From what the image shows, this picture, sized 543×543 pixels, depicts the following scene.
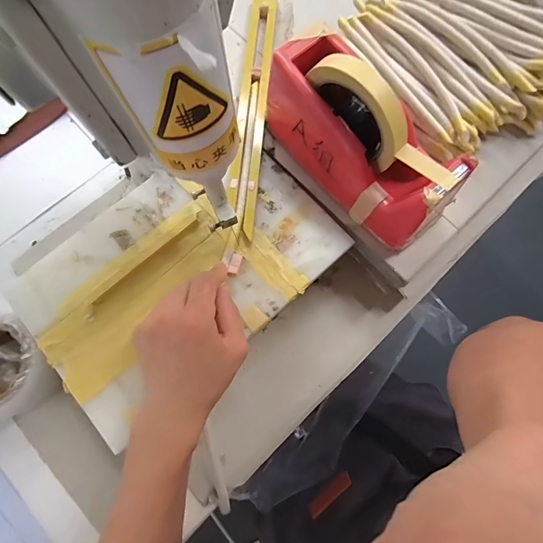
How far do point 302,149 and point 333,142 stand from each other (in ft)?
0.16

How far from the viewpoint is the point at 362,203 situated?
1.044ft

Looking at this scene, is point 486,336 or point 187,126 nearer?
point 187,126

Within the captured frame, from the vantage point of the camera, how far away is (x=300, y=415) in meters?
0.38

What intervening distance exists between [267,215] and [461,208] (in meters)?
0.20

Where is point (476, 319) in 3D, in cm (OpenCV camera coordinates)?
(79.3, 18.6, 129.1)

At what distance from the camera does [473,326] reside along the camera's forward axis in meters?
1.29

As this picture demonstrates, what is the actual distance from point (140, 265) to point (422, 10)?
0.40 meters

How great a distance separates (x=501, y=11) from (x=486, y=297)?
110.5 centimetres

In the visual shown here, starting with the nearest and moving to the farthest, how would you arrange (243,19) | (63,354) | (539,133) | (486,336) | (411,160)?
(486,336) < (411,160) < (63,354) < (539,133) < (243,19)

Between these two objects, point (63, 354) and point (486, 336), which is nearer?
point (486, 336)

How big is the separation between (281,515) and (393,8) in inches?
25.82

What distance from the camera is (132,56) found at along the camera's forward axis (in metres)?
0.12

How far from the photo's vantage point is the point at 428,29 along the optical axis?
0.35 meters

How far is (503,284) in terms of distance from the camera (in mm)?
1197

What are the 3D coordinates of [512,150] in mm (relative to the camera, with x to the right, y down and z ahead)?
(262, -132, 360)

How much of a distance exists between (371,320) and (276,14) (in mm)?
385

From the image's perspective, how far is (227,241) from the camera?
1.137ft

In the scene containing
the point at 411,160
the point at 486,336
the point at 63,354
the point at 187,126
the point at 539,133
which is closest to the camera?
the point at 187,126

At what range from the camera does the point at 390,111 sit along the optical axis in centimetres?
25.1

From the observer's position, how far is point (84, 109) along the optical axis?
0.15 meters

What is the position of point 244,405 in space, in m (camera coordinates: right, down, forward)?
(-0.029, 0.148, 0.375)

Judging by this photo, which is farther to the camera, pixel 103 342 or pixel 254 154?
pixel 254 154
